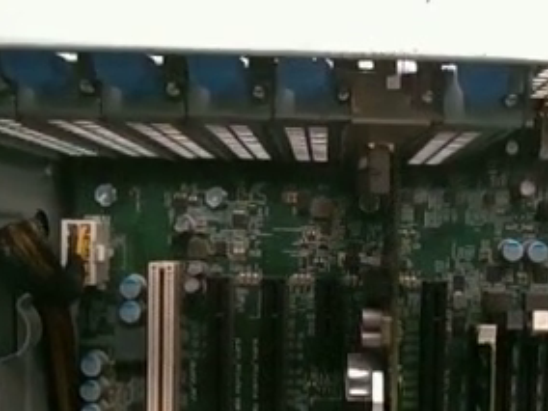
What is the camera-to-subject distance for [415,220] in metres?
0.294

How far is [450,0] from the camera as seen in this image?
0.477 feet

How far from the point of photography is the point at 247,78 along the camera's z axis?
18.7 centimetres

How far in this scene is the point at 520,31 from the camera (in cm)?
14.4

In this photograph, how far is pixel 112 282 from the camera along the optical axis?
0.300m

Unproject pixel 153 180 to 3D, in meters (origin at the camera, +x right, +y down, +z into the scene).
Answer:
(-0.045, -0.009, 0.302)

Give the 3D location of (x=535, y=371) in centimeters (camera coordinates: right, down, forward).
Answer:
(10.2, 6.4, 28.1)

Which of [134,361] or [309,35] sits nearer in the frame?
[309,35]

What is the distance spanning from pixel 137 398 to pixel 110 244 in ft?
0.198

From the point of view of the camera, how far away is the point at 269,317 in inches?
11.52

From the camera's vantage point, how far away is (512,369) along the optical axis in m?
0.282

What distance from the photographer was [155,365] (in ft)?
0.933

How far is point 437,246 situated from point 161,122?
134 mm

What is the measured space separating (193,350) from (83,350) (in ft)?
0.137

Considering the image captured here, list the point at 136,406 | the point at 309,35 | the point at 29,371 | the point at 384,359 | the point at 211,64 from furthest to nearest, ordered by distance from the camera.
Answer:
the point at 136,406 > the point at 29,371 > the point at 384,359 > the point at 211,64 > the point at 309,35

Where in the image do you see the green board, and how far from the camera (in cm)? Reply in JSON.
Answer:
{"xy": [321, 330], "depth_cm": 29.0}

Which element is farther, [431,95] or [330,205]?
[330,205]

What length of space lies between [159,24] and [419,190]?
167 millimetres
